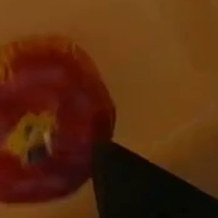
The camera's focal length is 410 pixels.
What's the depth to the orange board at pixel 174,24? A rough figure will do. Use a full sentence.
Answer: In this image, the depth of the orange board at pixel 174,24 is roughly 24 cm.
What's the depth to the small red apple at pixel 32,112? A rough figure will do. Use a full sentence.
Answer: In this image, the depth of the small red apple at pixel 32,112 is roughly 16 cm.
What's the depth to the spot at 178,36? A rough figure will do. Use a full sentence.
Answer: In this image, the depth of the spot at 178,36 is roughly 24 cm.
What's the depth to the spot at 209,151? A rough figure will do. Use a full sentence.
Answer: In this image, the depth of the spot at 209,151 is roughly 26 cm.
